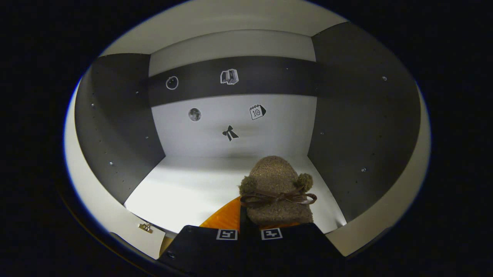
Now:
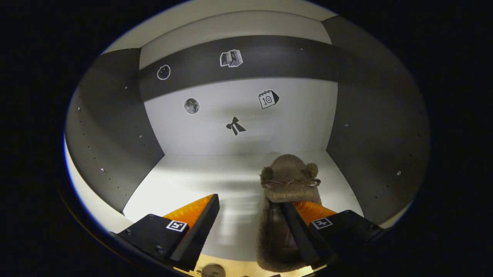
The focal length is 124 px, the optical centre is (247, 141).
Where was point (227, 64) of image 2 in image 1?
[225, 81]
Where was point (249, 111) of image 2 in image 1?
[242, 121]
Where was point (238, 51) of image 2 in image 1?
[235, 71]
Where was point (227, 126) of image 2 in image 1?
[223, 133]
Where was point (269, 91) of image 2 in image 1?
[258, 105]
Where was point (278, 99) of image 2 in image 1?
[265, 112]
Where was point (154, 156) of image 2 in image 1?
[156, 156]
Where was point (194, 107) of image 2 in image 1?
[197, 116]
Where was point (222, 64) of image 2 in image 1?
[221, 81]
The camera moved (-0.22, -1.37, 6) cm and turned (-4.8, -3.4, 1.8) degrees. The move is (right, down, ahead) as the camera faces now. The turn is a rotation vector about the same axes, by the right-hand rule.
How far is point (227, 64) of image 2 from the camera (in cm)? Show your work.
Same point in image 1: (225, 81)
Lens distortion: too large to triangulate
Depth by eye ≈ 20.4 cm
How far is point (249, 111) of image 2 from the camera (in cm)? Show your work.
Same point in image 1: (242, 121)
Lens distortion: too large to triangulate
Depth by eye ≈ 26.1 cm
